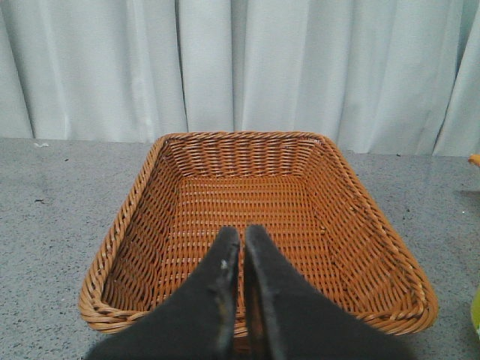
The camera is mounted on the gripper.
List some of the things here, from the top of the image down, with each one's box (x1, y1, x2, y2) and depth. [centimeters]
white curtain: [0, 0, 480, 155], 61.2 cm
brown wicker basket: [79, 132, 438, 334], 49.7 cm

